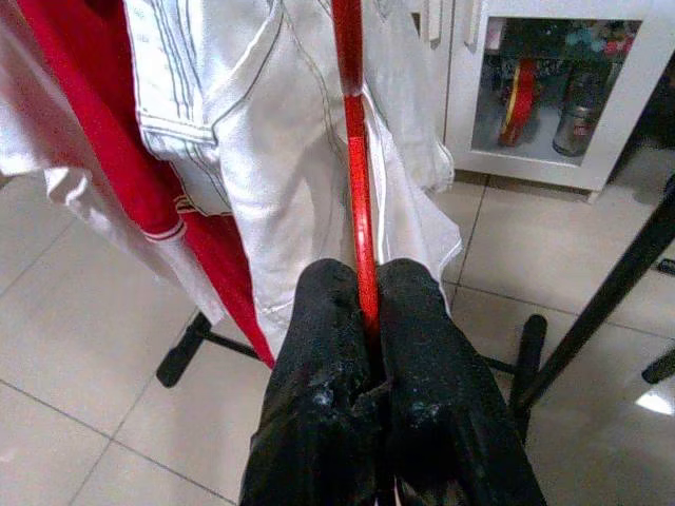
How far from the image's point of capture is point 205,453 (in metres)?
0.767

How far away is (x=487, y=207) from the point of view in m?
1.014

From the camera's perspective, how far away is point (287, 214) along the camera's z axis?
0.238 meters

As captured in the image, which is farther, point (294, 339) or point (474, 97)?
point (474, 97)

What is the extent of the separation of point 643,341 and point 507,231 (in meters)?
0.332

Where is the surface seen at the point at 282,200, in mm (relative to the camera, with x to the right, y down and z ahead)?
(-32, -26, 233)

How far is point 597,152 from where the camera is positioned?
0.869m

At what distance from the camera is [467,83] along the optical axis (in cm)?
84.6

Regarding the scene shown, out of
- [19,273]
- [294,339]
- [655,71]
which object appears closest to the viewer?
[294,339]

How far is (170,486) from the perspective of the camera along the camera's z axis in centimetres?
74.5

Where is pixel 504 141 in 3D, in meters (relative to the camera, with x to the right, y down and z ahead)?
(0.382, -0.246, 0.979)

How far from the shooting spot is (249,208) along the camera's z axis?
230mm

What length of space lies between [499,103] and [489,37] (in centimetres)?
17.9

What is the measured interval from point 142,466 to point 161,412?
9.6 cm

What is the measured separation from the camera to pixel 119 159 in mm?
279

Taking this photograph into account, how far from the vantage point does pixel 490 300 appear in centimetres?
87.6

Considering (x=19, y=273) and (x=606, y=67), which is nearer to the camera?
(x=606, y=67)

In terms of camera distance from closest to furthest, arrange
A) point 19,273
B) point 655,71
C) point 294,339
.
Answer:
1. point 294,339
2. point 655,71
3. point 19,273

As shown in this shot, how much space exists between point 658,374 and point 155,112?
0.866m

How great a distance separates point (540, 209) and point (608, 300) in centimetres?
64.4

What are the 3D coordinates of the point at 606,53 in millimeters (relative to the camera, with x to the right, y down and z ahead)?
(478, -349, 754)

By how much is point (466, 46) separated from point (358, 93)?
0.826m

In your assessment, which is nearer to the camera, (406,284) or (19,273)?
(406,284)
